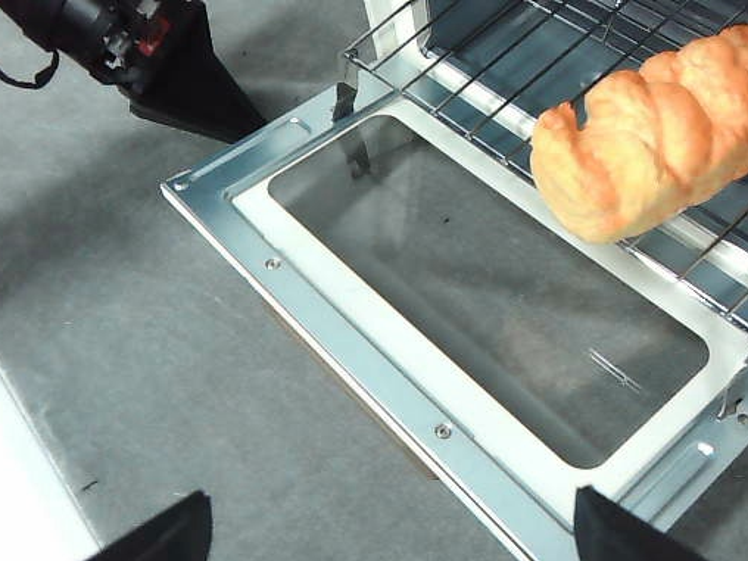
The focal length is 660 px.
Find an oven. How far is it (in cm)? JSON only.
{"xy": [545, 364], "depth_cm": 34.5}
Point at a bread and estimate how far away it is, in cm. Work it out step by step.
Position in the image: (676, 128)
Opposite edges: (643, 64), (711, 195)
Span in pixels = sqrt((711 - 643)^2 + (195 - 64)^2) = 148 px
Real span: about 5.8 cm
Distance = focal length * real span / span in pixels = 660 * 5.8 / 148 = 25.9 cm
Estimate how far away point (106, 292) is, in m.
0.411
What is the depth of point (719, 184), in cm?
26.6
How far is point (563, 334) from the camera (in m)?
0.351
